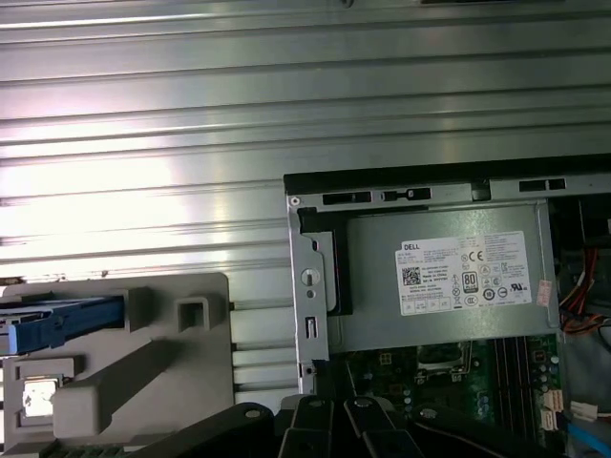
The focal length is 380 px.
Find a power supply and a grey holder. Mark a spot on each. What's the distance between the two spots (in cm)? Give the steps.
Power supply: pixel (440, 278), depth ~ 21.7 cm
Grey holder: pixel (143, 383), depth ~ 31.1 cm
Offset across the image ~ 23.4 cm
Depth offset = 31.1 - 21.7 = 9.4 cm
Total distance = sqrt(offset across the image**2 + depth offset**2) = sqrt(23.4**2 + 9.4**2) = 25.2 cm
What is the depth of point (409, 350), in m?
0.349
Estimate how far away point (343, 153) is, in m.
0.382
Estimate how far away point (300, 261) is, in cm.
20.2
